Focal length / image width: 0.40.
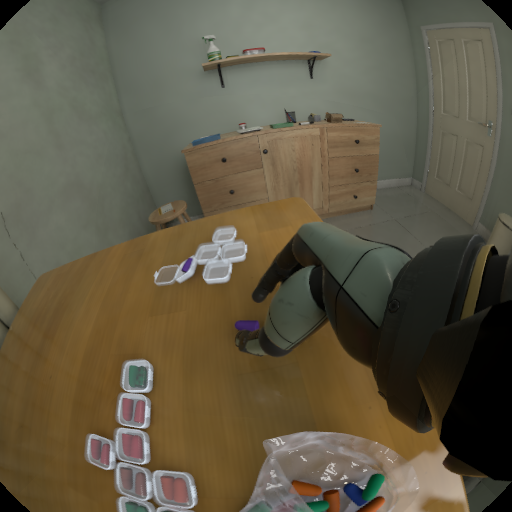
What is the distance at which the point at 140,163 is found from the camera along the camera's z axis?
1.514 metres

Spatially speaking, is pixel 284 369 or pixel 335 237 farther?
pixel 284 369

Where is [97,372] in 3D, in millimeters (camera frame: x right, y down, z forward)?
(-196, 144, 172)

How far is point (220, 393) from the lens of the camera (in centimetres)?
15.3

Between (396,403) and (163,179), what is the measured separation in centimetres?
198.7

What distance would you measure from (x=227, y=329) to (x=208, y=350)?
31 mm

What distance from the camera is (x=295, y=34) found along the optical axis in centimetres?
97.1

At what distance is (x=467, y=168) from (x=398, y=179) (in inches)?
36.63

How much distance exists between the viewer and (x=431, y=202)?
1654mm

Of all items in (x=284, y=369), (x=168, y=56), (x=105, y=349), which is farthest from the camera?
(x=168, y=56)

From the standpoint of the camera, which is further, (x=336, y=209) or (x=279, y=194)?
(x=336, y=209)

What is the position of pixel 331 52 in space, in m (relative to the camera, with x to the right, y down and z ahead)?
(0.665, -1.791, 1.083)

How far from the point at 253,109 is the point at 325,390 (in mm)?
1837

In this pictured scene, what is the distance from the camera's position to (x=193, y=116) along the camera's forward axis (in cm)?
136.5

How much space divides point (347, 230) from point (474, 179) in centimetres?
152.7

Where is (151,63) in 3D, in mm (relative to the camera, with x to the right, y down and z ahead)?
(-841, -1550, 977)

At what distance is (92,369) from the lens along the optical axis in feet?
0.574

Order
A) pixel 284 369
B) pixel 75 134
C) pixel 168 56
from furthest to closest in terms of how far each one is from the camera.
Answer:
pixel 168 56, pixel 75 134, pixel 284 369

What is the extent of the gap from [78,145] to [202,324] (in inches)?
49.80

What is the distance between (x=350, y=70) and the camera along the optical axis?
1194mm

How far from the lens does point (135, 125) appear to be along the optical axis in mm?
1292

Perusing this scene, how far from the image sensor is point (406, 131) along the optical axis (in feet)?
5.216

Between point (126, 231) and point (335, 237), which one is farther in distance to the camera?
point (126, 231)
